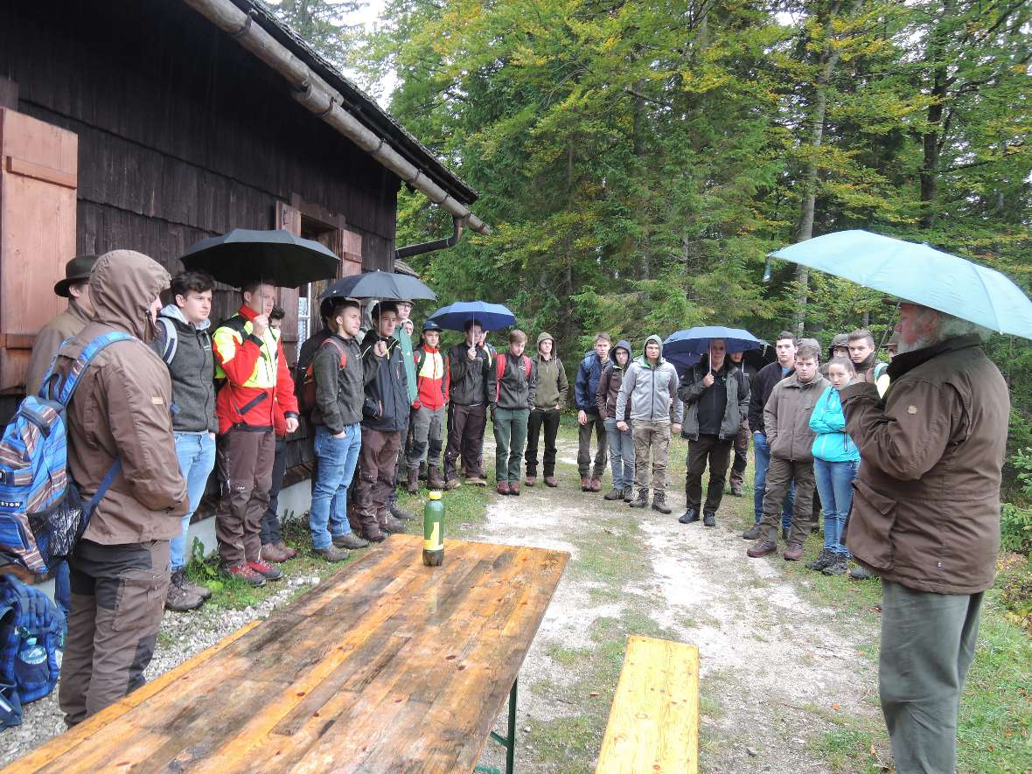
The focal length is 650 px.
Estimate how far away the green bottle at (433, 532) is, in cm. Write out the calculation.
Endpoints: (435, 490), (433, 566)
True size ≈ 34.7 cm
Size in pixels = √((435 − 433)² + (566 − 490)²) = 76 px
Depth = focal length × true size / size in pixels = 650 × 34.7 / 76 = 296.8 cm
